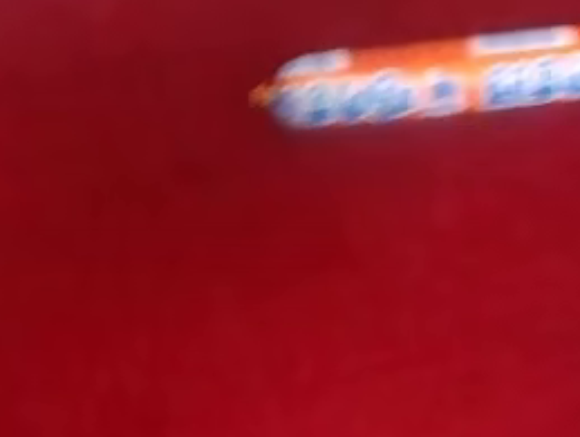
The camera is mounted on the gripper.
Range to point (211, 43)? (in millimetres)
553 millimetres
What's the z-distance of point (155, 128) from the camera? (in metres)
0.535 metres
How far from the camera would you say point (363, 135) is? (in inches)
21.5 inches
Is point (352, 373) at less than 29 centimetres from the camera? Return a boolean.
false
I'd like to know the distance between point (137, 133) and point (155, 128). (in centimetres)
0.7 centimetres
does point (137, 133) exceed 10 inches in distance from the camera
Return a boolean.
true
